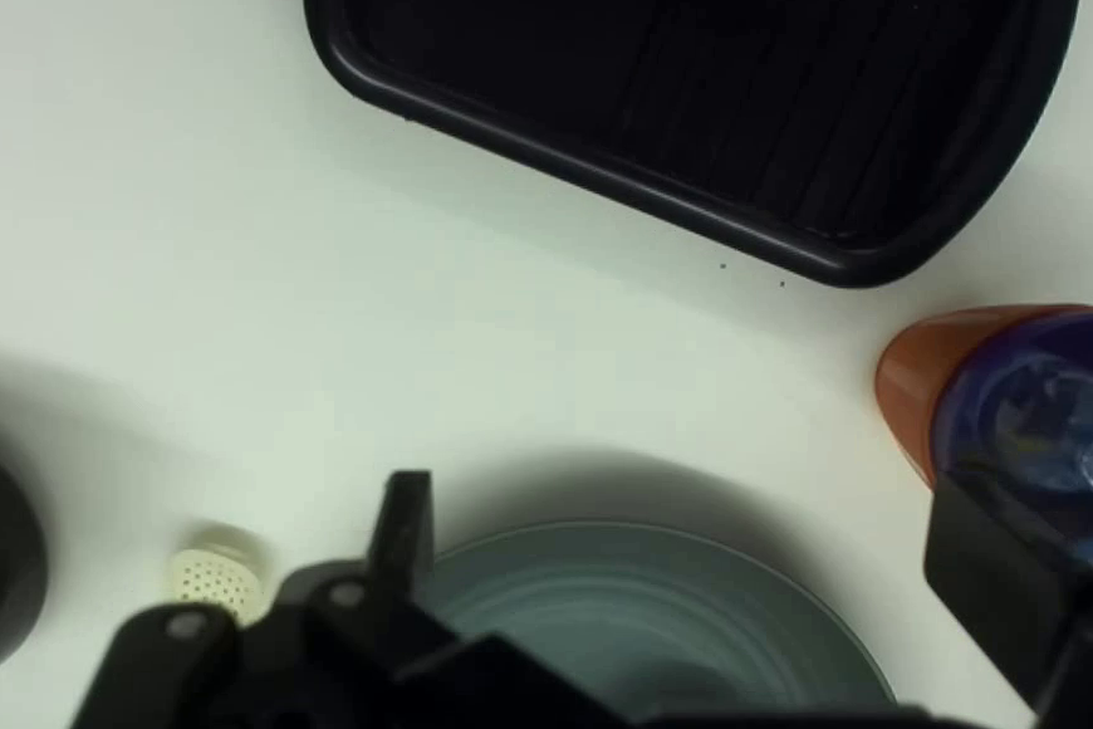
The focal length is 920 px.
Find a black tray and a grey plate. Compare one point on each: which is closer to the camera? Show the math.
Black tray: pixel (777, 81), depth: about 33.4 cm
Grey plate: pixel (648, 611), depth: about 37.2 cm
Compare the depths: 33.4 < 37.2
Answer: black tray
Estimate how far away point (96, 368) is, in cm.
36.9
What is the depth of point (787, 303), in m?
0.35
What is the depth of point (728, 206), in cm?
32.8
